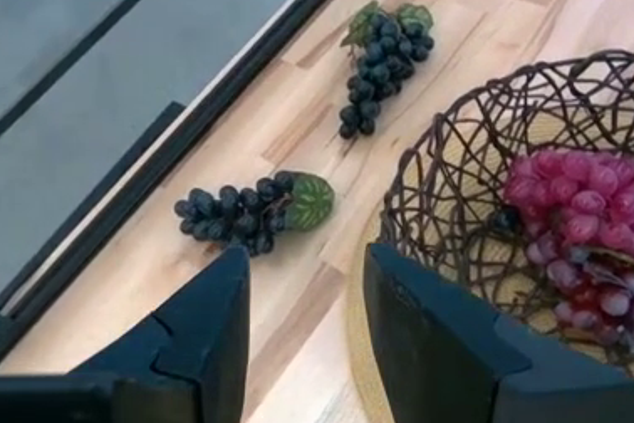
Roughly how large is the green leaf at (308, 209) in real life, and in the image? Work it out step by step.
Actual size: about 5.1 cm
Edge pixels: (302, 231), (319, 176)
Apparent size = sqrt((319 - 302)^2 + (231 - 176)^2) = 58 px
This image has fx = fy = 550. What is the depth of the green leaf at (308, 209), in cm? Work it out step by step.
Distance = focal length * actual size / apparent size = 550 * 5.1 / 58 = 48.4 cm
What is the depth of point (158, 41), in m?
2.02
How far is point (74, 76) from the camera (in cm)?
204.1
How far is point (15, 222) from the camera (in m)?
1.74
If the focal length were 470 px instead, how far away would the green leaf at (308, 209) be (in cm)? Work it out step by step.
Distance = focal length * actual size / apparent size = 470 * 5.1 / 58 = 41.3 cm
